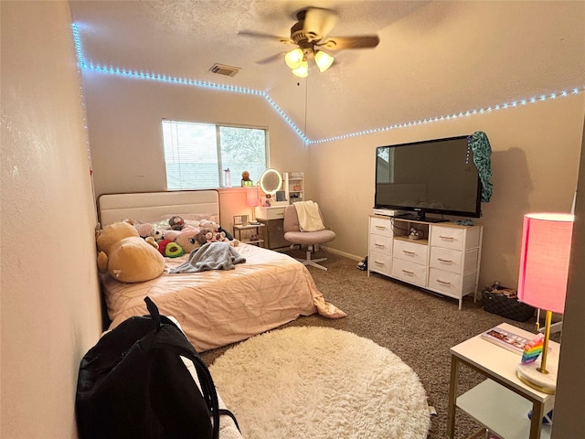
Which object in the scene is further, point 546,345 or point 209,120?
point 209,120

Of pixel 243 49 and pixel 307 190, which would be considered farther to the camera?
pixel 307 190

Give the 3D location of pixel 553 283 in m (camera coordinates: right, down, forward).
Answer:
(0.90, 0.22, 1.03)

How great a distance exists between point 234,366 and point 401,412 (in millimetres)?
1074

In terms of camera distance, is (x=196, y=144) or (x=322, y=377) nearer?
(x=322, y=377)

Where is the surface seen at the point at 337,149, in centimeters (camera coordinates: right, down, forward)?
(73, -112, 477)

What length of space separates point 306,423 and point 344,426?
0.63 feet

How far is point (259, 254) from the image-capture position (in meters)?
2.93

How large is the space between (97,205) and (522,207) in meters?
4.53

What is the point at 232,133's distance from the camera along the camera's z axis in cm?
456

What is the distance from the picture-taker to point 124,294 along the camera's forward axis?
6.82 feet

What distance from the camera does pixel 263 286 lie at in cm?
249

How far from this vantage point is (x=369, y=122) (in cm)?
401

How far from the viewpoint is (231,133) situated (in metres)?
4.55

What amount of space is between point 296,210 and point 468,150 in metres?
2.36

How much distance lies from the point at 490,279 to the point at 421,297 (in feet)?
2.31

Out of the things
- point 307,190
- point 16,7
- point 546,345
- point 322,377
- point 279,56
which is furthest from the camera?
point 307,190

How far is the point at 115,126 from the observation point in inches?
145

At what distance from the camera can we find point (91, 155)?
3.56 meters

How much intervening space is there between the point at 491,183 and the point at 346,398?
2.45 metres

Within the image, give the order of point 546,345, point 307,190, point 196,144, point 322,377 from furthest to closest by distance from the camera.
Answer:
point 307,190 > point 196,144 > point 322,377 > point 546,345

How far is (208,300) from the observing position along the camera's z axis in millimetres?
2221

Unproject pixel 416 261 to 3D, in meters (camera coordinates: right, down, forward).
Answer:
(1.37, 0.46, 3.29)
